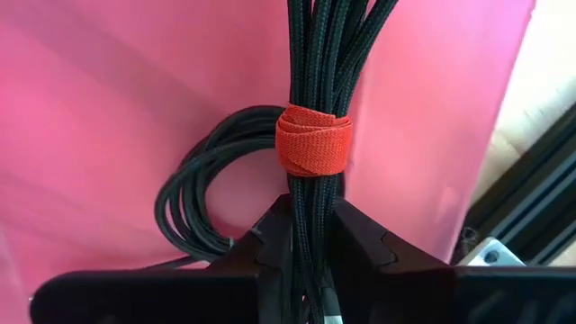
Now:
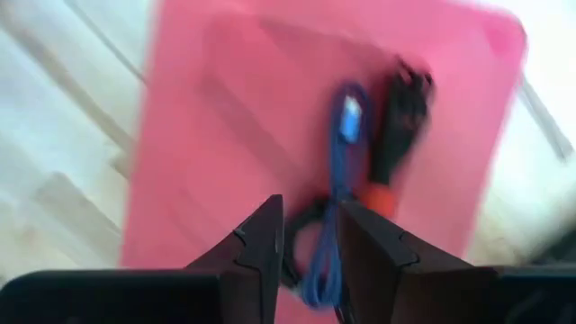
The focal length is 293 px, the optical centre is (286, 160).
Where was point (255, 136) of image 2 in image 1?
[79, 38]
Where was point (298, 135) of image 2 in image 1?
[163, 23]
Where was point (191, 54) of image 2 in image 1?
out of view
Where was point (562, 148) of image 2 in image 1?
out of view
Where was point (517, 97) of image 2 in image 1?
out of view
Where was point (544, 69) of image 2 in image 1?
out of view
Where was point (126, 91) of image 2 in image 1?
out of view
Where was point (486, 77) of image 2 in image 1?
out of view
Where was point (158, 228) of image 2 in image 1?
out of view
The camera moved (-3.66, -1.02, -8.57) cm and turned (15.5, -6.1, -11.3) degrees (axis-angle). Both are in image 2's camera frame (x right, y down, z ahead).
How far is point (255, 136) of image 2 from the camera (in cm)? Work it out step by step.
Match in image 1: (79, 38)
Lens distortion: small
With the camera's turn undone = (79, 38) rotated by (-15.5, 6.1, 11.3) degrees = (153, 98)
Shift in x = 153 - 255 = -102 px
Pixels from centre = 153 - 286 = -133 px
Depth = (focal length × move right - pixels from centre × move ahead) / shift = (293 × (-3.66) - (-133) × (-8.57)) / (-102) = (-1072.38 - 1139.81) / (-102) = -2212.19 / (-102) = 21.7 cm
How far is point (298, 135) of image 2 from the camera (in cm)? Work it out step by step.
Match in image 1: (163, 23)
Lens distortion: small
With the camera's turn undone = (163, 23) rotated by (-15.5, 6.1, 11.3) degrees = (225, 98)
Shift in x = 225 - 298 = -73 px
Pixels from centre = 225 - 286 = -61 px
Depth = (focal length × move right - pixels from centre × move ahead) / shift = (293 × (-3.66) - (-61) × (-8.57)) / (-73) = (-1072.38 - 522.77) / (-73) = -1595.15 / (-73) = 21.9 cm
